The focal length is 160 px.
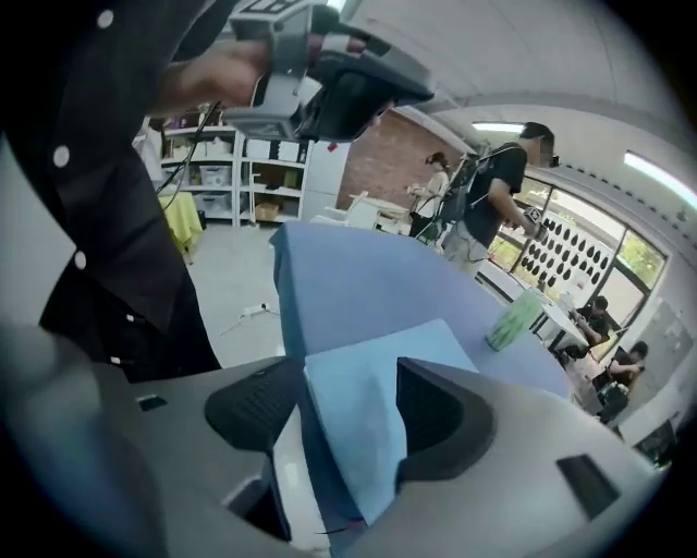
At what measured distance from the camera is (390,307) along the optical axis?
0.944 feet

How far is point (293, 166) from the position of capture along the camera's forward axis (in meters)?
2.13

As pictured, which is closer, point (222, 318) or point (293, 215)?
point (222, 318)

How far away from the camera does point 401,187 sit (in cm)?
344.0

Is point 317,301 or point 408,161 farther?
point 408,161

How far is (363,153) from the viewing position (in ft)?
9.29

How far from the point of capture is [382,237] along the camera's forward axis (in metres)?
0.64

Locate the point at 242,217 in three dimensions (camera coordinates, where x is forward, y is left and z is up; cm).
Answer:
(228.6, 165.5, 93.8)

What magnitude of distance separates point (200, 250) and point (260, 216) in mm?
1054

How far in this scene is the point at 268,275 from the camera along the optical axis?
1633 millimetres

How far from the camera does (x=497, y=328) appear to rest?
0.24 meters

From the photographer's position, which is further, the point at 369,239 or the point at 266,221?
the point at 266,221

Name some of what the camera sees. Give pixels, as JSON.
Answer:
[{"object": "notebook", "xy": [375, 403]}, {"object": "vase", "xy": [513, 319]}]

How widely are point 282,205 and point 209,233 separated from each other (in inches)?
49.43

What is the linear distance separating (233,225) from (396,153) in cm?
347.1

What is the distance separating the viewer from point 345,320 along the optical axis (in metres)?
0.24

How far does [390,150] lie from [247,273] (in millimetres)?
3497

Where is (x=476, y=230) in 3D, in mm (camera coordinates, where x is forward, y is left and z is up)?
(765, -726, 257)
